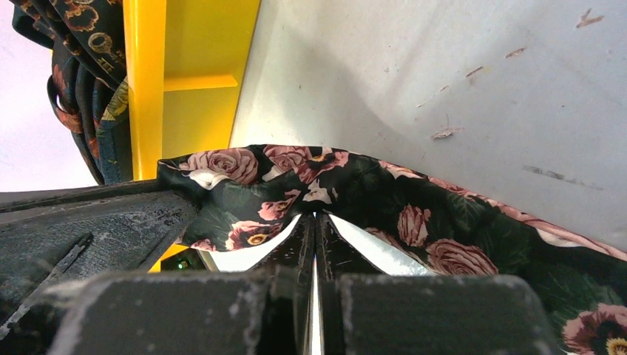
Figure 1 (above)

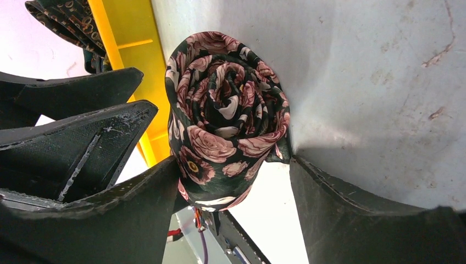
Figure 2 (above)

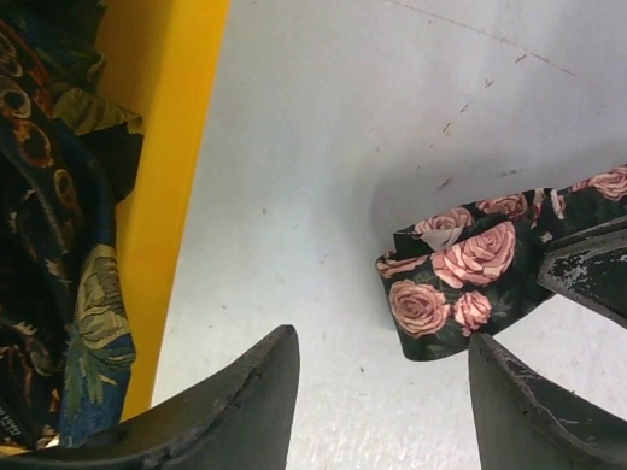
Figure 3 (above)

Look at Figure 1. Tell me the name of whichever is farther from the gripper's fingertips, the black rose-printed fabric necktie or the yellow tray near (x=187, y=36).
yellow tray

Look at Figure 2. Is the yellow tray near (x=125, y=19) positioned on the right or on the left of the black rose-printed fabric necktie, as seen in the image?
left

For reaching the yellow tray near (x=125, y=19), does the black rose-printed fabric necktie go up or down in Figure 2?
up

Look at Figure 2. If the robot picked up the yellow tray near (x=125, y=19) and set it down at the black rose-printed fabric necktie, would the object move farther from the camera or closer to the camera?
closer

